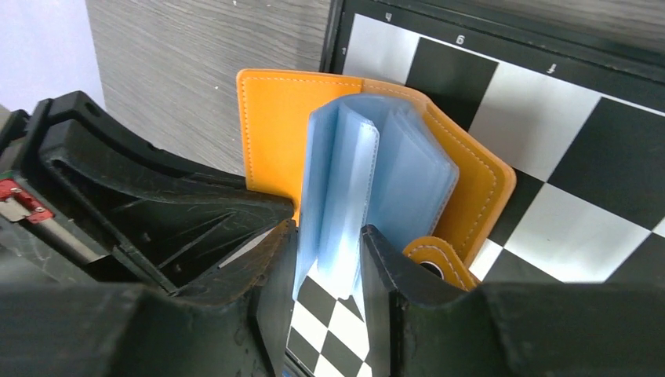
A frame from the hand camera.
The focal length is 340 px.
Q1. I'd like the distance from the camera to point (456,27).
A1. 0.135 m.

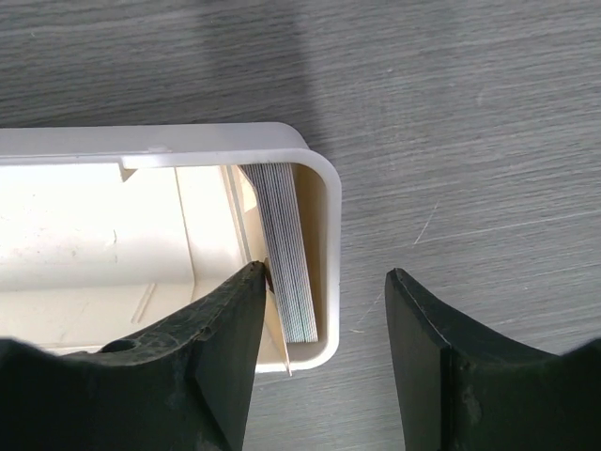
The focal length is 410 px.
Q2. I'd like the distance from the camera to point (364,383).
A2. 0.272 m.

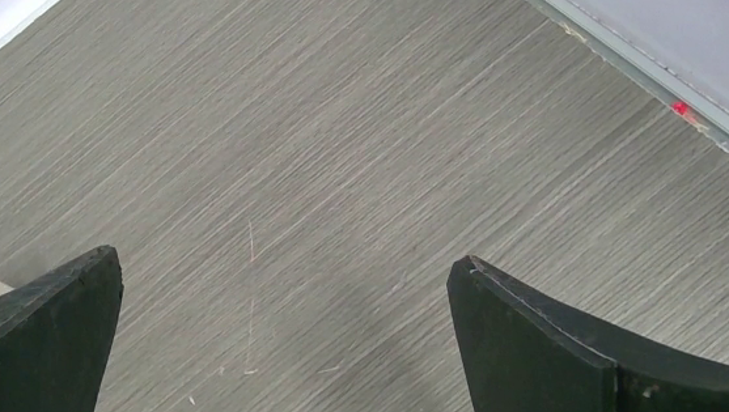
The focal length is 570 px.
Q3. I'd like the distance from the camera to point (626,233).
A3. 0.320 m.

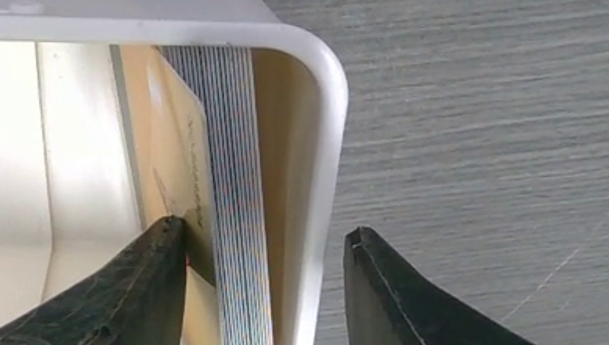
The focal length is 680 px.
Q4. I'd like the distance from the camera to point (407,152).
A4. 0.212 m.

